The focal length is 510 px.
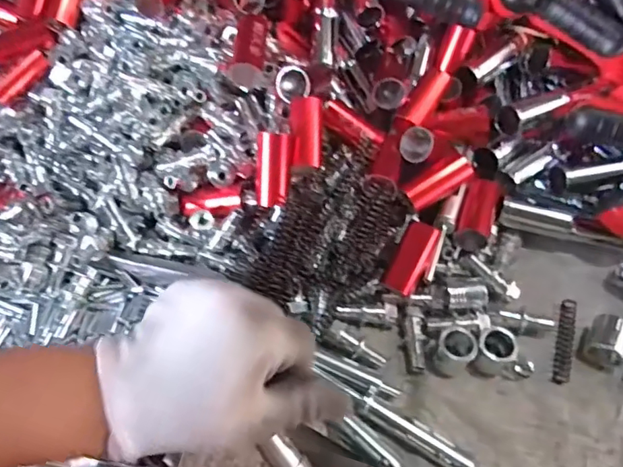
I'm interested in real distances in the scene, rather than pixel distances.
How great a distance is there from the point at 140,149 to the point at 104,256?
10.1 cm

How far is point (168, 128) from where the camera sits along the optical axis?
45.2cm

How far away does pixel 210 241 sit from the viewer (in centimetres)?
44.8

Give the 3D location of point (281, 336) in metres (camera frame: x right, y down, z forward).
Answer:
(-0.016, 0.052, 0.254)

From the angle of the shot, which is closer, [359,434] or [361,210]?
[359,434]

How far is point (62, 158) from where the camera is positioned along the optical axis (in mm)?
452

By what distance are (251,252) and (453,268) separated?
7.02 inches

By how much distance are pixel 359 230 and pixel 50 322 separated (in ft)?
0.907

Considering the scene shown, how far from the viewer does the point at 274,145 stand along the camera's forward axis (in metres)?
0.423

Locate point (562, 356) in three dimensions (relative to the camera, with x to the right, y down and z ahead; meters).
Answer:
(0.203, 0.101, 0.424)

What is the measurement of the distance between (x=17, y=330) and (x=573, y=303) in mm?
477

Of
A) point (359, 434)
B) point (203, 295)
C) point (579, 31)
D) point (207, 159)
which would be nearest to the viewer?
point (203, 295)

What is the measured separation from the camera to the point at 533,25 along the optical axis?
1.741ft

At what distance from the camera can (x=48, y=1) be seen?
50.8 cm

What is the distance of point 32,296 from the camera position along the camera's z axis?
1.415ft

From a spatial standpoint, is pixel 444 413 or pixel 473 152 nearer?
pixel 444 413

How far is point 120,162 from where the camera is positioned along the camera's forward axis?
0.427 m

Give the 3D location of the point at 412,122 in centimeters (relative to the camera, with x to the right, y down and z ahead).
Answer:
(8.9, -9.9, 46.4)

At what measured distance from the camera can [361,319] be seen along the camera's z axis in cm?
43.1

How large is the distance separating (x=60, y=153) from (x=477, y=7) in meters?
0.408

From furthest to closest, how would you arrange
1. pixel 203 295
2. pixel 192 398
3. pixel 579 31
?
pixel 579 31
pixel 203 295
pixel 192 398

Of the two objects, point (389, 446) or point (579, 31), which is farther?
point (579, 31)
